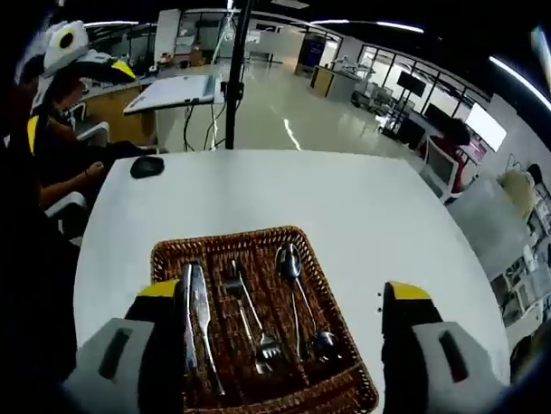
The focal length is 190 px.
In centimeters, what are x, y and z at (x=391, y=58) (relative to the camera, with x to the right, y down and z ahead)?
(348.7, -446.5, 362.5)

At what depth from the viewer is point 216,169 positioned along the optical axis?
0.470 m

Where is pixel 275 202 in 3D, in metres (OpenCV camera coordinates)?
(0.000, -0.010, 0.435)

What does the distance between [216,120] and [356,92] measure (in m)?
4.047

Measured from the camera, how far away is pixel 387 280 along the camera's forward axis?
1.138ft

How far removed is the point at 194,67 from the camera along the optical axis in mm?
4656

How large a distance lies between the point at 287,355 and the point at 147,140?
7.065ft

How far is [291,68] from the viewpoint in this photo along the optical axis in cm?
525.1

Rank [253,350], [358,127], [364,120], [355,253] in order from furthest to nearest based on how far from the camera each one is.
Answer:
[364,120]
[358,127]
[355,253]
[253,350]

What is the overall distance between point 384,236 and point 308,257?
0.849 ft

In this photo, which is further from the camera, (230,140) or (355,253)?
(230,140)

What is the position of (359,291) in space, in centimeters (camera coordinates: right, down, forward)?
(16.4, 16.7, 32.3)

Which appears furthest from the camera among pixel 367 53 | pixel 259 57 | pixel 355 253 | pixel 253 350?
pixel 259 57

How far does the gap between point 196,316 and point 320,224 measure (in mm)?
312

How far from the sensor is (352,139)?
2.814 meters

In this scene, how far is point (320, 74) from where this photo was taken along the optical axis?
413.6cm

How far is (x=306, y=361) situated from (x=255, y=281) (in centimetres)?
15.8

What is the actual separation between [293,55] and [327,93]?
2.533 m

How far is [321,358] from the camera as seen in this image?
220mm

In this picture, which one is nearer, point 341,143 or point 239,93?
point 239,93

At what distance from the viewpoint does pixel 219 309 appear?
0.253m

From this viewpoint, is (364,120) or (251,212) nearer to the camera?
(251,212)

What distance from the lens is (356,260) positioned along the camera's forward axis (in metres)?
0.371
